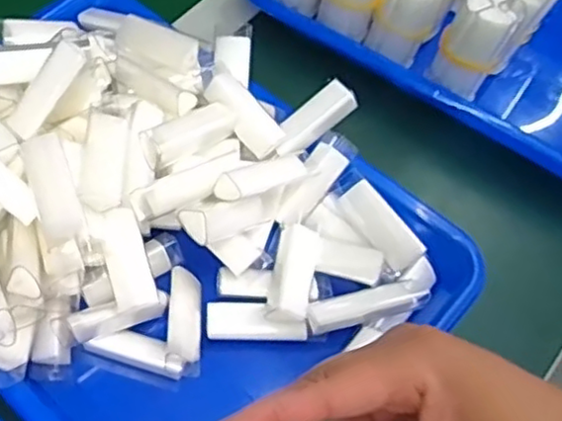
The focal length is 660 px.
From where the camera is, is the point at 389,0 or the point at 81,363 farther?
the point at 389,0

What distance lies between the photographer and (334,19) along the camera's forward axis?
48.8 cm

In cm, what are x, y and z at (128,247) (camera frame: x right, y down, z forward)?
(-8.2, 2.0, 34.2)

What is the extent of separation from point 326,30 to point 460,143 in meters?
0.12

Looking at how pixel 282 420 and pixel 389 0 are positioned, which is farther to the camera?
pixel 389 0

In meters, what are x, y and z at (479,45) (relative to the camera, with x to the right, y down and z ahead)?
(0.118, -0.100, 0.445)

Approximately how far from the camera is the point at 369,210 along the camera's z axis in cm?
40.7

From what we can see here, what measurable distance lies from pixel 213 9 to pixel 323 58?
3.64 inches

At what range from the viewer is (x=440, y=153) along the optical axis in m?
0.49

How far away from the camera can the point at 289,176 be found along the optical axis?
15.48 inches

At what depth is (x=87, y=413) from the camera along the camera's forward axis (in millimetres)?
330

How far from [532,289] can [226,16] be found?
0.934ft

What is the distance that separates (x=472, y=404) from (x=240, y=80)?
24.9 cm

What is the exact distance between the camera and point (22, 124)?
0.34 m

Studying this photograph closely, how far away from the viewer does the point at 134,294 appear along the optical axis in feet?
1.09

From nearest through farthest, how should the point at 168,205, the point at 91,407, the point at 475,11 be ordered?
the point at 91,407 < the point at 168,205 < the point at 475,11

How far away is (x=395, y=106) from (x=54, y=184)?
26.0 centimetres

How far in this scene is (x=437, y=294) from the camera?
1.330 ft

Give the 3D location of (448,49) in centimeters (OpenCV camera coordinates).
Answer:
(10.3, -10.1, 45.7)

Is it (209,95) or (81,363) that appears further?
(209,95)

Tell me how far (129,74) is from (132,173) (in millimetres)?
83

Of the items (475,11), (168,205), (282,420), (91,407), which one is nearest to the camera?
(282,420)

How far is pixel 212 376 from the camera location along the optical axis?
355 millimetres
